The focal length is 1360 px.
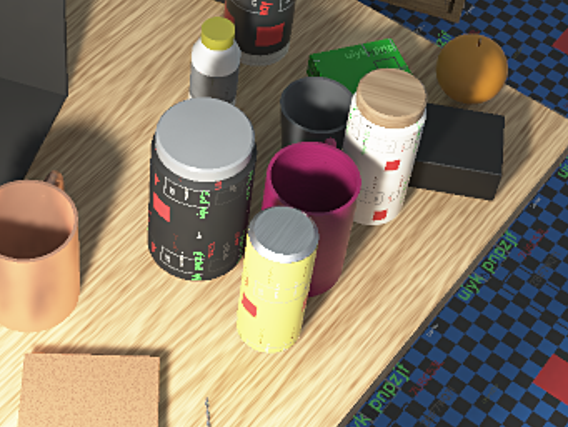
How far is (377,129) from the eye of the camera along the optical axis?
109.7 centimetres

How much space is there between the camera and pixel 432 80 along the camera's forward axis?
1.312m

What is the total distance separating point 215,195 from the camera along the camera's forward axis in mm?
1048

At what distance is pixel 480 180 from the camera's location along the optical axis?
1.208m

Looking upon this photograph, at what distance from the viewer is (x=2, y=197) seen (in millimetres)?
1068
